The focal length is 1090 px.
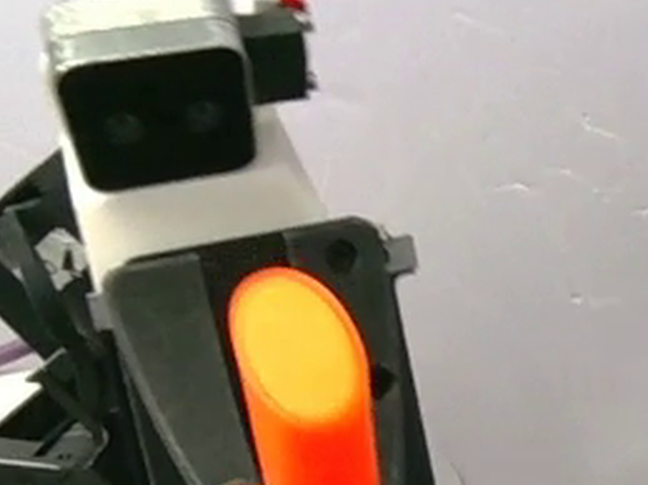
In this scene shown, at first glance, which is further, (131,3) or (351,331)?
(131,3)

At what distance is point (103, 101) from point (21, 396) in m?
0.182

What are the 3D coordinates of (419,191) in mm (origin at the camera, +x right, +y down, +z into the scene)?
(61, -32, 690)

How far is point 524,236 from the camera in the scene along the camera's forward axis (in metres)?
0.680

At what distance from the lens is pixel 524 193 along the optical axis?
0.671 metres

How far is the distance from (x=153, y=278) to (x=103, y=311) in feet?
0.064

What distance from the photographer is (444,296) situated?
0.710 meters

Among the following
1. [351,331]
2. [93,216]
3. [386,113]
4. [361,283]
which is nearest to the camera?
[351,331]

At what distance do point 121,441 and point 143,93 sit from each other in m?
0.138

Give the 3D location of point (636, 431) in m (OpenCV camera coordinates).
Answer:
(0.209, 0.126, 0.702)

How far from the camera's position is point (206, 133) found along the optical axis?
0.279 metres

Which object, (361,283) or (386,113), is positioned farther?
(386,113)

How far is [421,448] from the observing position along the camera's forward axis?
10.73 inches

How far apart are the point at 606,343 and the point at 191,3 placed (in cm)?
48.3

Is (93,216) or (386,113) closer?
(93,216)

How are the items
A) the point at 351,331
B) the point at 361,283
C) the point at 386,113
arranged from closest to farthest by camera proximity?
the point at 351,331, the point at 361,283, the point at 386,113

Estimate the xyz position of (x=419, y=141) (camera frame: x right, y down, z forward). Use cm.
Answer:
(6.0, -6.1, 67.9)

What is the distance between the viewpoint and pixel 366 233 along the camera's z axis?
0.878ft

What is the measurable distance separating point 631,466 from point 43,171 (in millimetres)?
494

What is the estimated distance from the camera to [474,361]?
2.363 ft

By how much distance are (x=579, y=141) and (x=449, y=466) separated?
0.252m

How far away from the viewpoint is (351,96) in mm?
683

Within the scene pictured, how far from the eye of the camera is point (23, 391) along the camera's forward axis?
1.368 feet
